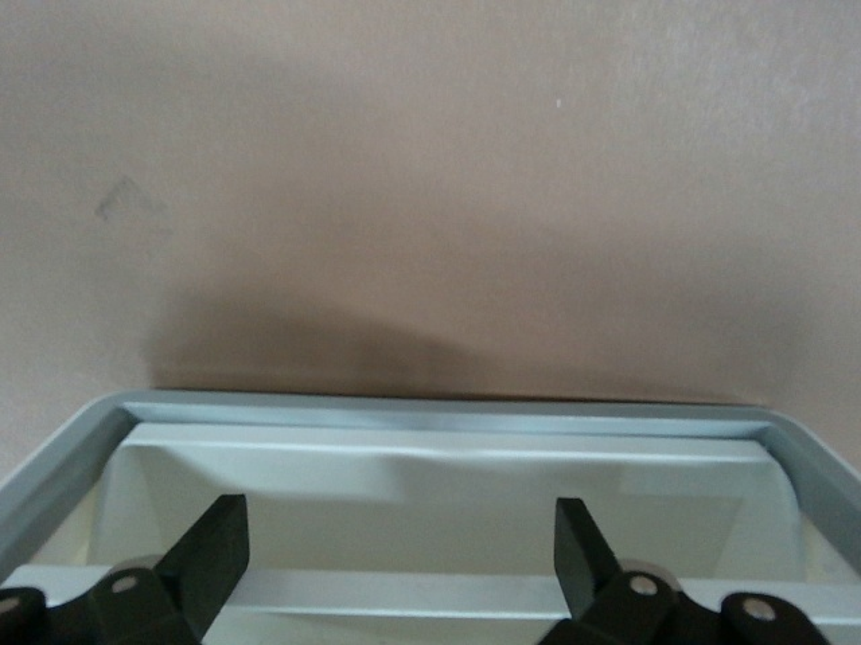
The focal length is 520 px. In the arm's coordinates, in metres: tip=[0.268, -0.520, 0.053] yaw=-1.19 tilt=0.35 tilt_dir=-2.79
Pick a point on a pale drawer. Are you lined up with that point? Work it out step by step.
Pale drawer: at (444, 470)
Spot straight below the gripper: (402, 525)
Offset right in the picture ≈ 0.013 m
Offset up in the picture ≈ -0.011 m, ignoring height (the point only appears above the landing spot because of the viewpoint)
Picture right, in the arm's axes = (cos(yaw), sin(yaw)) = (cos(-1.19), sin(-1.19)) = (0.372, -0.928)
Picture up, in the arm's axes = (-sin(yaw), cos(yaw)) = (0.928, 0.372)
Move = offset right × picture right + offset up × picture up = 0.013 × (0.372, -0.928) + (-0.011) × (0.928, 0.372) = (-0.005, -0.016) m
Goal = tip + move = (0.268, -0.520) + (-0.005, -0.016) = (0.263, -0.536) m
Distance to move = √((-0.005)² + (-0.016)²) = 0.017 m
Lined up (within 0.02 m)? 0.017 < 0.02, so yes
